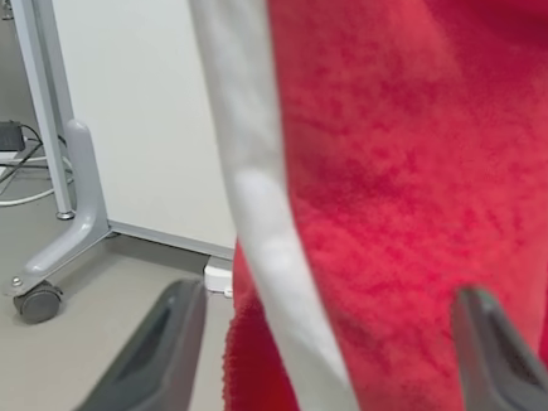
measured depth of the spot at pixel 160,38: 81.6 centimetres.
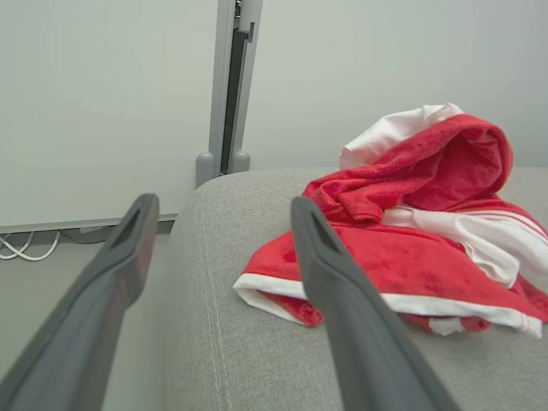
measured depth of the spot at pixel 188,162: 69.3 centimetres.
